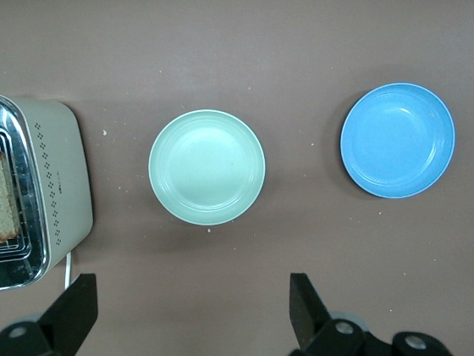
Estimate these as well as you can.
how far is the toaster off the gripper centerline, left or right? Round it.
22 cm to the left

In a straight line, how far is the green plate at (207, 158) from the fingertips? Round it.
Approximately 42 cm

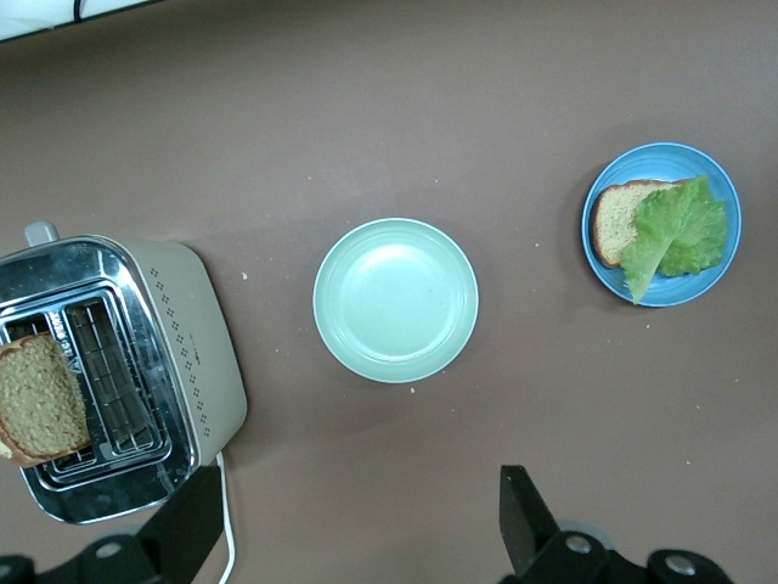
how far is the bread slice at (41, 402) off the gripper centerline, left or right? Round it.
29 cm to the left

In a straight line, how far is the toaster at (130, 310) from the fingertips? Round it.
Approximately 33 cm

